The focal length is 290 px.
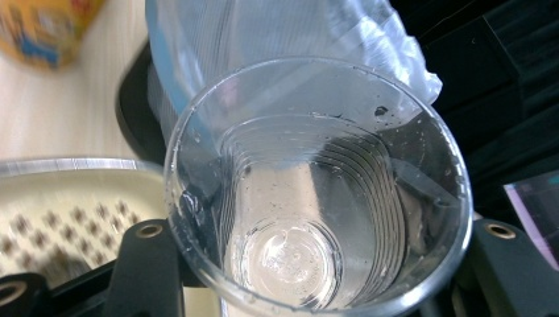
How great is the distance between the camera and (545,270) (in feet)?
0.19

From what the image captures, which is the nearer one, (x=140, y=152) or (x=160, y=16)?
(x=160, y=16)

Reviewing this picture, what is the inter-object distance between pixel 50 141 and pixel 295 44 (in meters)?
0.24

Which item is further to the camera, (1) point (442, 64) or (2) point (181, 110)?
(1) point (442, 64)

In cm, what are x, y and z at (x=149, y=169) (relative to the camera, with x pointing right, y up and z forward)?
(-8.4, -0.7, 18.6)

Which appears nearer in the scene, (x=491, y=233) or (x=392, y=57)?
(x=491, y=233)

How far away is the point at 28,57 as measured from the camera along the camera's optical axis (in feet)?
0.87

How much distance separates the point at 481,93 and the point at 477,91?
1.8 cm

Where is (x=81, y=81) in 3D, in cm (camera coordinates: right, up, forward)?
(-21.4, 8.3, 30.7)

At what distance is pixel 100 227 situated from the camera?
0.17m

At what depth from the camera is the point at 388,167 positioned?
115mm

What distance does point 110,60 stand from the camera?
34.5 cm

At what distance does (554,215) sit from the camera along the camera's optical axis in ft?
4.61

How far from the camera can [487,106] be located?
4.785ft

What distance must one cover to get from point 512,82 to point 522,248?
169.2 centimetres

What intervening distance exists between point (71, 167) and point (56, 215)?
0.101 feet

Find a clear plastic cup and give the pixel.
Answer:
(315, 192)

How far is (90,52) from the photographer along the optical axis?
1.080 ft
